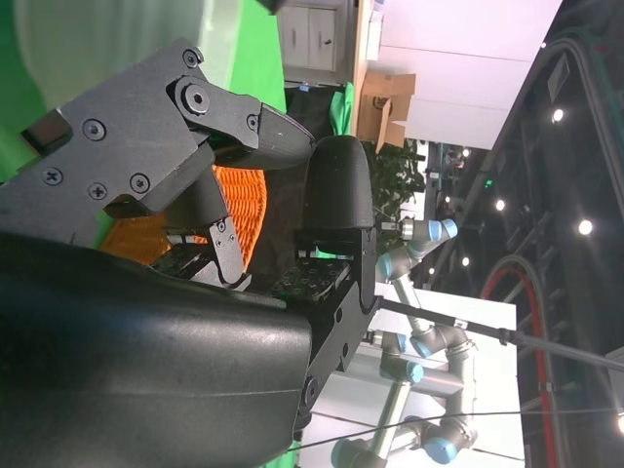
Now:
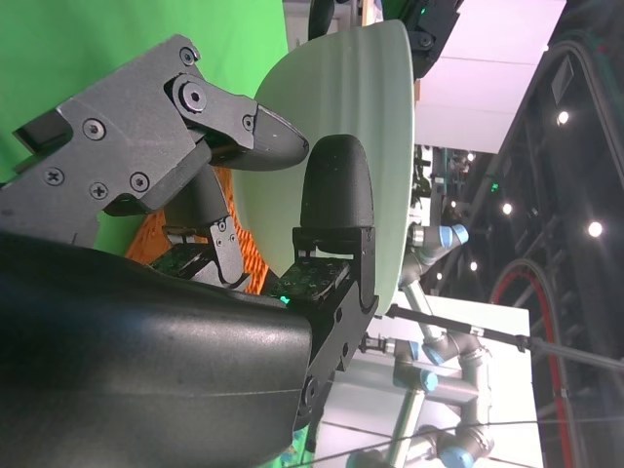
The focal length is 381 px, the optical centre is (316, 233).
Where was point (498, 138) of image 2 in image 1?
[492, 135]
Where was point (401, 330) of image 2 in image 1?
[389, 322]
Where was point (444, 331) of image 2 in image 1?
[432, 324]
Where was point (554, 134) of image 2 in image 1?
[548, 131]
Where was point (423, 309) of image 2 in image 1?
[412, 302]
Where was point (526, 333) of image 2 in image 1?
[511, 328]
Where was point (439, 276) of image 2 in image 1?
[431, 271]
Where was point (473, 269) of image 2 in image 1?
[465, 264]
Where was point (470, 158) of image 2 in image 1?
[465, 154]
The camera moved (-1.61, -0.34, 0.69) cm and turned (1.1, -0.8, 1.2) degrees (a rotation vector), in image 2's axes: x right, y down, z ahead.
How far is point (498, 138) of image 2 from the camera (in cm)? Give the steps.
In image 1: (492, 135)
Lens distortion: small
Corrected for the turn = (492, 135) rotated by (-1.1, 0.8, -1.2) degrees = (496, 138)
Parallax in x = 496 - 498 = -2 px, too small to triangulate
Depth ~ 264.3 cm
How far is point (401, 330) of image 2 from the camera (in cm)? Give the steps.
In image 1: (389, 322)
Lens distortion: small
Corrected for the turn = (389, 322) rotated by (-1.1, 0.8, -1.2) degrees = (397, 328)
Parallax in x = 397 - 401 = -4 px, too small to triangulate
Depth ~ 185.4 cm
